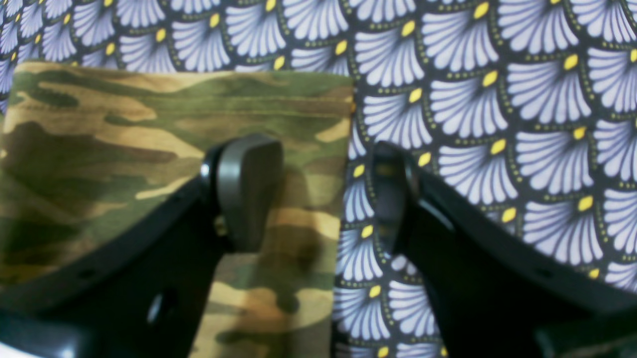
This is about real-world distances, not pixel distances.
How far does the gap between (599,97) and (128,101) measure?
205 millimetres

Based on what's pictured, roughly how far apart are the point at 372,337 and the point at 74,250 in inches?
5.90

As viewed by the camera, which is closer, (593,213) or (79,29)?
(593,213)

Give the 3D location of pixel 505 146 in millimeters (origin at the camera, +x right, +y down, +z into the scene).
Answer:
(74, -13, 108)

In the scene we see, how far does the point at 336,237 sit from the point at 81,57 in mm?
161

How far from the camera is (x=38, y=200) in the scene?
132 mm

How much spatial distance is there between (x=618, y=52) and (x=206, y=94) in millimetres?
167

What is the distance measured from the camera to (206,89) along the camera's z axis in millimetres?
130

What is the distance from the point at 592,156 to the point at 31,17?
0.275m

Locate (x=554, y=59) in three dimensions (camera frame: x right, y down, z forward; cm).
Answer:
(9.0, -4.6, 10.3)

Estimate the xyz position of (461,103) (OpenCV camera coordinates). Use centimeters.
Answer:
(5.8, -3.1, 11.0)

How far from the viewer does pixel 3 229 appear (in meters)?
0.125

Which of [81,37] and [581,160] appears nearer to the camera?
[581,160]

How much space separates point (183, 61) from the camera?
132mm

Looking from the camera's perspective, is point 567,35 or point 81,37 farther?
point 81,37

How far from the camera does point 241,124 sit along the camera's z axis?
12.9 cm

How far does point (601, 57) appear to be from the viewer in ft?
0.325

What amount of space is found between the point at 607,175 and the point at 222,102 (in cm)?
16.0

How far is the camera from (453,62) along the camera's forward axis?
0.362ft

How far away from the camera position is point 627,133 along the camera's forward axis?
0.098 metres

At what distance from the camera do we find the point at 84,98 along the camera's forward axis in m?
0.136
